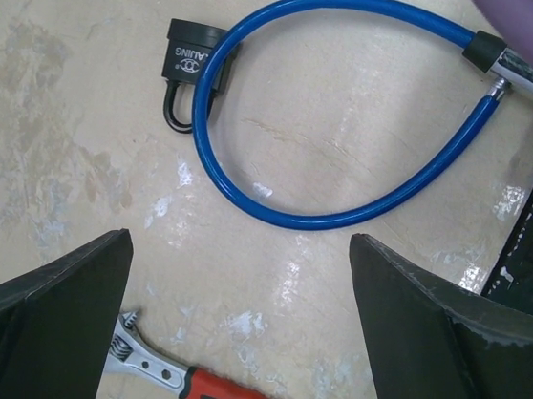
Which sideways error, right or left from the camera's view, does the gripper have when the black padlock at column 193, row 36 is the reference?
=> right
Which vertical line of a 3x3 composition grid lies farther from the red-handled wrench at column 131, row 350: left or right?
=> right
